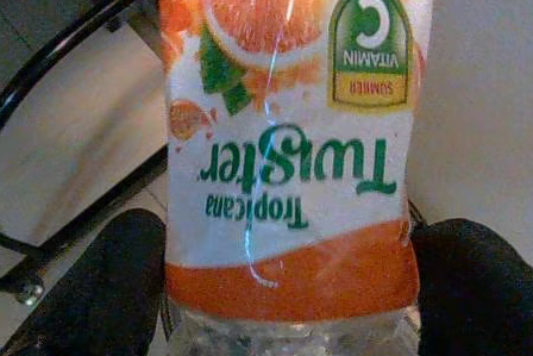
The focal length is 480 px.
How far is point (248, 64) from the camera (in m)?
0.068
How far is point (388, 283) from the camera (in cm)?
7.7
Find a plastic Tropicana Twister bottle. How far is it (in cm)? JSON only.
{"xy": [296, 17], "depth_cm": 6.7}
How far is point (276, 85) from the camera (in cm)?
6.8
